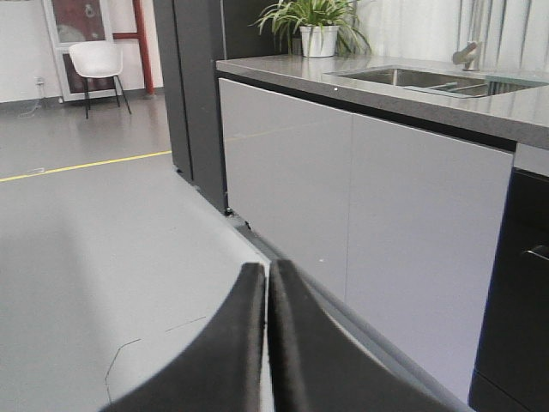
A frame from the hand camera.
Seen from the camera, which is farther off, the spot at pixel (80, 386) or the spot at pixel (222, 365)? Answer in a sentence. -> The spot at pixel (80, 386) lies farther out.
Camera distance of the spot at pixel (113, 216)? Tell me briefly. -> Close to 2.29 metres.
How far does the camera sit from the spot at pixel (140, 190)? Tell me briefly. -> Estimated at 2.63 metres.
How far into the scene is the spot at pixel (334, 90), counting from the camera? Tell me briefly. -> Close to 1.19 metres.
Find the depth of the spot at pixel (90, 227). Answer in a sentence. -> It's roughly 2.17 metres from the lens.
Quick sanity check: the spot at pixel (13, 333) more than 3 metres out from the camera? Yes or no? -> No
